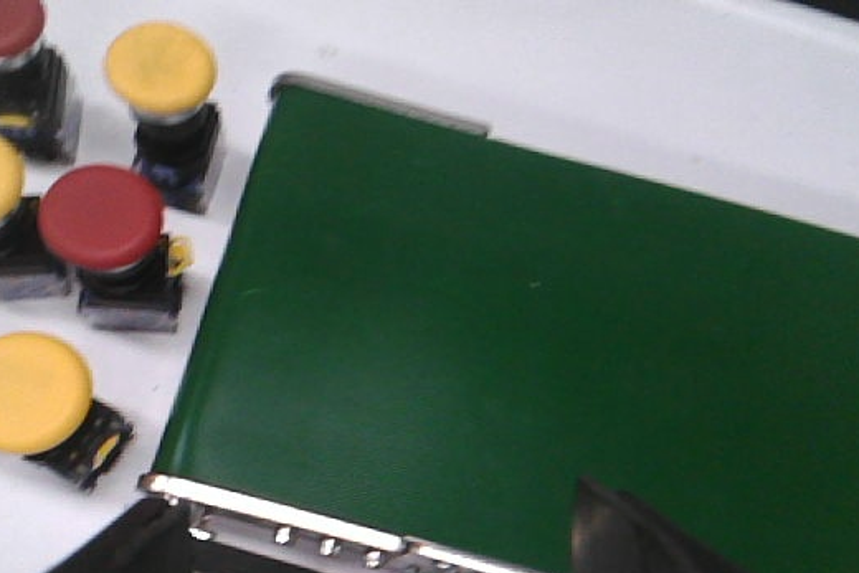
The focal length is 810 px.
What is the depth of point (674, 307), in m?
0.281
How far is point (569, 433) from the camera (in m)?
0.262
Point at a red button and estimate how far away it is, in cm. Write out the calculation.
Pixel: (99, 213)
Edge pixels: (38, 217), (162, 217)
Span in the image = 162 - 38 = 124 px
True span ≈ 3.8 cm
Distance = focal length · true span / span in the image = 810 · 3.8 / 124 = 24.8 cm
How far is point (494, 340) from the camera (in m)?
0.269
